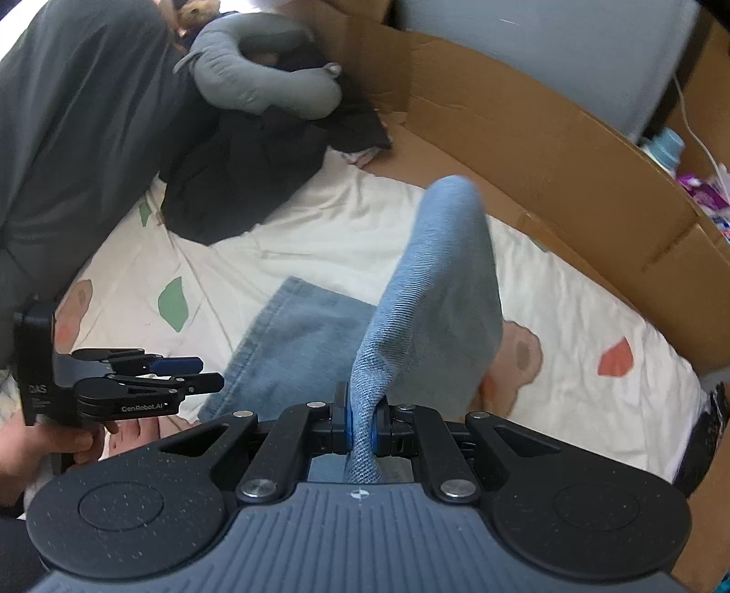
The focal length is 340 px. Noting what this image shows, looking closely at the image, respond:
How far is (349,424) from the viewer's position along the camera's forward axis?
10.1 centimetres

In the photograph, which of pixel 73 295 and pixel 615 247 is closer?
pixel 615 247

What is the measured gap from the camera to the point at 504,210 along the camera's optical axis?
56.0 centimetres

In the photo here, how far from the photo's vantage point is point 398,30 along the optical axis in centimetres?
44.2

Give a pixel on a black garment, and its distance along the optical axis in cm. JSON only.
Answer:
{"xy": [247, 183], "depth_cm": 48.0}

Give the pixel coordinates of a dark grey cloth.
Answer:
[69,137]

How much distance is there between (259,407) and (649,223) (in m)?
0.571

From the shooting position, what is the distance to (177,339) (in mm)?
444

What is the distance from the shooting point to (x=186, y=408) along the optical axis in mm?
405

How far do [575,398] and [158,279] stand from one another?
662 millimetres

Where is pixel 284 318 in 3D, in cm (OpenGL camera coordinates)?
(-9.3, -1.1, -40.5)

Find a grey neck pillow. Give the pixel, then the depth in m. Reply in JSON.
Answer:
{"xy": [265, 78], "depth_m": 0.434}

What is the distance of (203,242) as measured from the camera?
0.506 meters

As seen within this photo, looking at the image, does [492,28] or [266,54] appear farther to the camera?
[266,54]

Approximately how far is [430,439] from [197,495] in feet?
0.177

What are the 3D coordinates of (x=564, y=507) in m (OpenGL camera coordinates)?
(0.036, -0.035, -0.045)

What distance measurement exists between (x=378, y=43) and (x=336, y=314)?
0.492 m

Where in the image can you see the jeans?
(434, 297)

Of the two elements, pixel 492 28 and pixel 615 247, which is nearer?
pixel 492 28

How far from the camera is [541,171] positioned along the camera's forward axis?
461mm

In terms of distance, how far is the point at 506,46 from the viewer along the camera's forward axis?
0.365m
